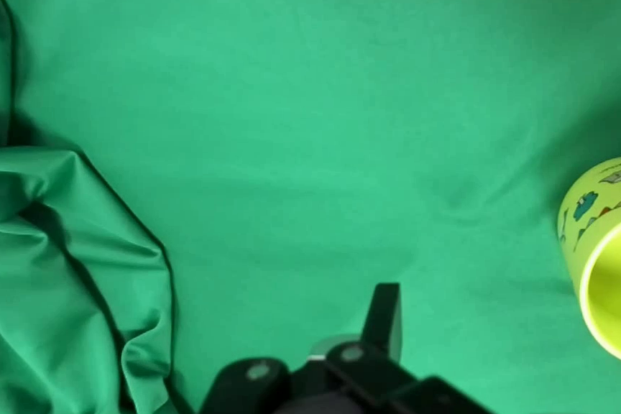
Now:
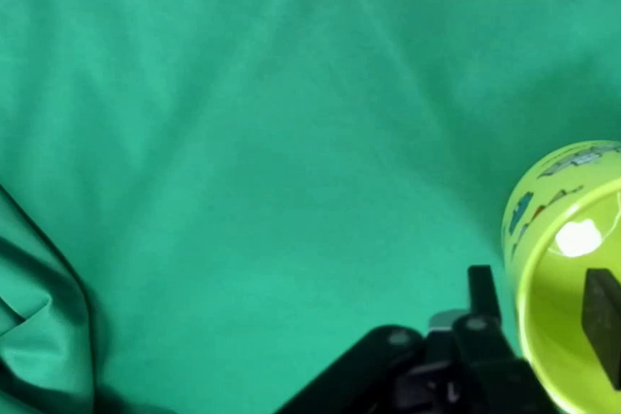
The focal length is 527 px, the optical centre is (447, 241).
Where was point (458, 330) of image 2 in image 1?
on the gripper
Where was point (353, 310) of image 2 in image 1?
[237, 81]
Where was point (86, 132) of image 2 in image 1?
out of view
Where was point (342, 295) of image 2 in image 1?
[229, 65]
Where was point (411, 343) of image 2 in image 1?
on the gripper
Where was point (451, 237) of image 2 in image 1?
[325, 31]
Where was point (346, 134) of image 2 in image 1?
out of view
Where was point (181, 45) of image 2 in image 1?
out of view
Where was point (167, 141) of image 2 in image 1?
out of view
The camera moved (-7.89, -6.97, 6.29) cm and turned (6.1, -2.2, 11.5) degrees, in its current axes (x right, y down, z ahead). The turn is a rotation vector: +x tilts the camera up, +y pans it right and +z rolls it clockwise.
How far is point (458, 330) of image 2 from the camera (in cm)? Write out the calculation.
Match in image 1: it moves with the camera, so can't triangulate
Depth by eye ≈ 12.5 cm
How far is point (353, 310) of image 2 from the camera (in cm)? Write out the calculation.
Match in image 1: (237, 81)
Lens distortion: small
With the camera's turn undone = (237, 81) rotated by (-6.1, 2.2, -11.5) degrees = (243, 183)
Disparity in y = 183 - 310 = -127 px
Pixels from centre = 183 - 241 = -58 px
Depth = (focal length · move down - pixels from centre · move ahead) / disparity = (527 · (-6.97) - (-58) · 6.29) / (-127) = (-3673.19 - (-364.82)) / (-127) = -3308.37 / (-127) = 26.1 cm
